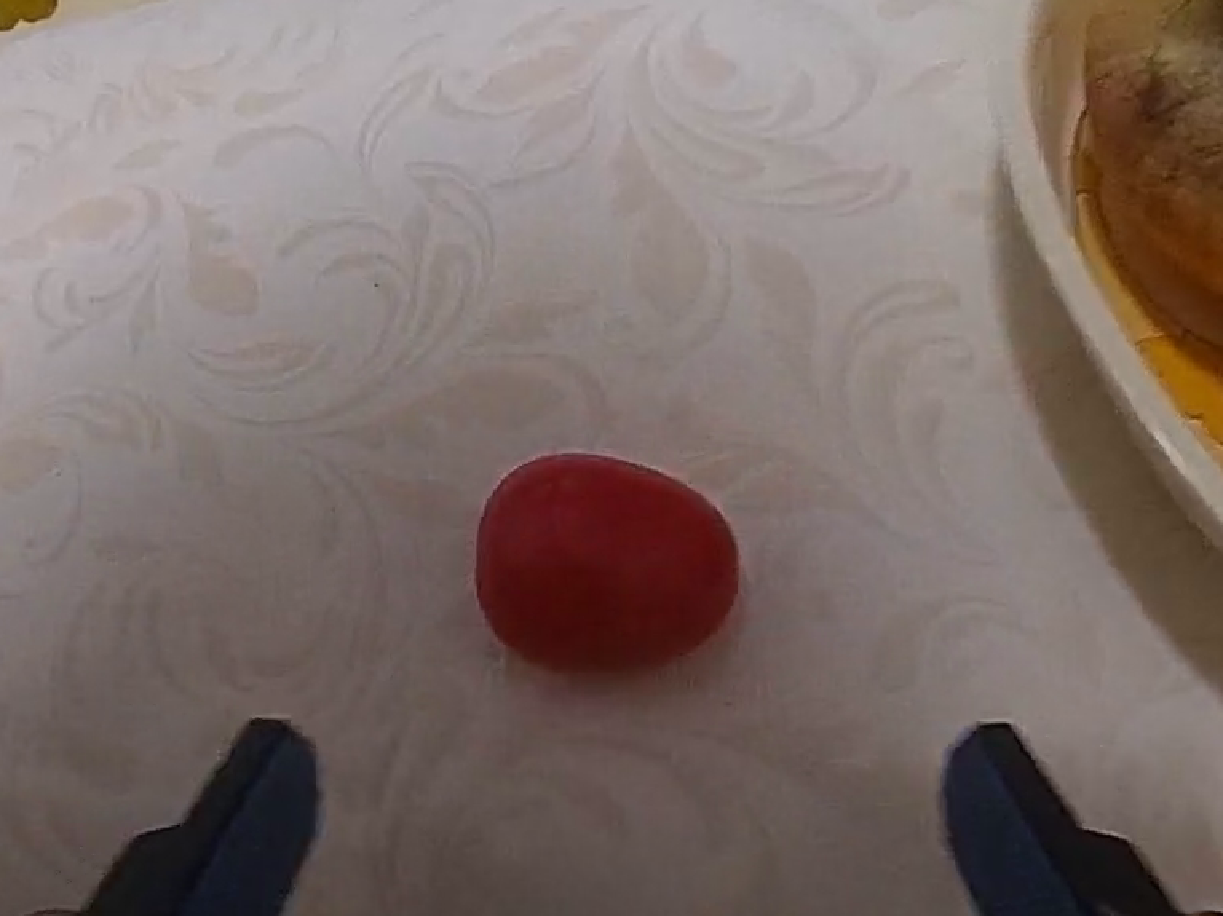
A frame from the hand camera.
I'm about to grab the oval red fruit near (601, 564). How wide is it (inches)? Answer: about 1.4 inches
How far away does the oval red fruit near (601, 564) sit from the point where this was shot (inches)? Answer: about 4.9 inches
